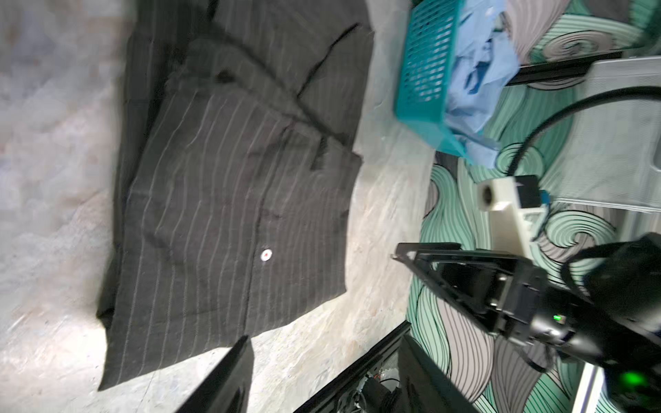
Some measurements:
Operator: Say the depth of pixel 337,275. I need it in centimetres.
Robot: Approximately 35.2 cm.
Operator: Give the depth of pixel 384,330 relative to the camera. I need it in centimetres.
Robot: Approximately 61.4 cm.
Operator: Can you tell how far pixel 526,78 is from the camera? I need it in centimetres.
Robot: Approximately 60.7 cm.
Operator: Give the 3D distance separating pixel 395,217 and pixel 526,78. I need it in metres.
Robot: Approximately 0.500 m.
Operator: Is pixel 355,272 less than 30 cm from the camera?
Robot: No.
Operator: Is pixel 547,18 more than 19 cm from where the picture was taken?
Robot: Yes.
